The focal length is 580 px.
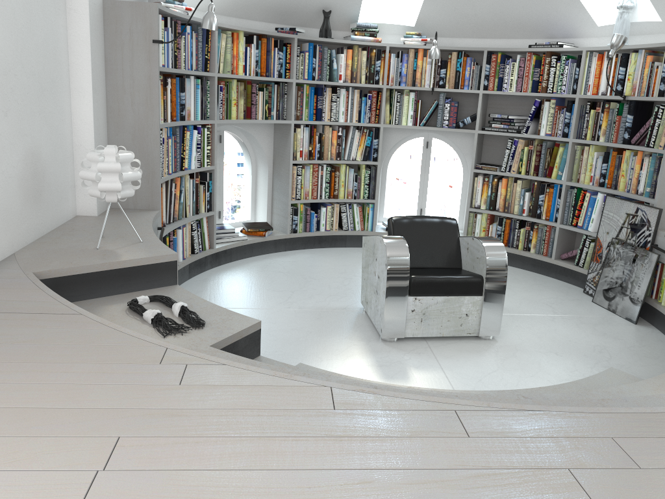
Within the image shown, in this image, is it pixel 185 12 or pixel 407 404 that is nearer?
pixel 407 404

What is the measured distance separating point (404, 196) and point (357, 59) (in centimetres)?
2578

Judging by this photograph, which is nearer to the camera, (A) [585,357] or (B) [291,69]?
(A) [585,357]

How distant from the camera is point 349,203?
596cm

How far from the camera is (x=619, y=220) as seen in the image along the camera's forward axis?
464 centimetres

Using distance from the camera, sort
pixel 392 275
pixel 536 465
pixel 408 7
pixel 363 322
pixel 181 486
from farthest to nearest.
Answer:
pixel 408 7 > pixel 363 322 > pixel 392 275 > pixel 536 465 > pixel 181 486

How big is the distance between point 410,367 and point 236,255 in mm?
2402

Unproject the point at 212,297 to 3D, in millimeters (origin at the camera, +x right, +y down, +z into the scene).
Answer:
(-911, 497, 4355)

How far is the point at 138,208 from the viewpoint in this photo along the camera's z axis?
4.01 meters

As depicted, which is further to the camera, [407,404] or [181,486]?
[407,404]

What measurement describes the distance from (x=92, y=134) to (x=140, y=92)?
1.47 ft

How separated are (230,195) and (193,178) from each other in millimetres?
21896

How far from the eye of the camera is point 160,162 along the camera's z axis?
397 centimetres

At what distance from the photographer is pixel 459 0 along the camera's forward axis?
534cm

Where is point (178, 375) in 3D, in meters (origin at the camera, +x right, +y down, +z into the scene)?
(-0.47, 0.43, 1.74)

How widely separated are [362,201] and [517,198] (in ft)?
4.98

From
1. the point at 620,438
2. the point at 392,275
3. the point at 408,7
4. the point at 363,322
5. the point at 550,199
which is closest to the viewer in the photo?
the point at 620,438

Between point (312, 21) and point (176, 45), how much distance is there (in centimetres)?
182

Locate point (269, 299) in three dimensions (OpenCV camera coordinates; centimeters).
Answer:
(-48, 51, 439)

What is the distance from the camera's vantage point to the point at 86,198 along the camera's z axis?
3.70 metres

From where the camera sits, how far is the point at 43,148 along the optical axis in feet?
10.4

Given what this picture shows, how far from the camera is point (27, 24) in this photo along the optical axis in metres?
2.92

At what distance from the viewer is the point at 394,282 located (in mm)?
3633
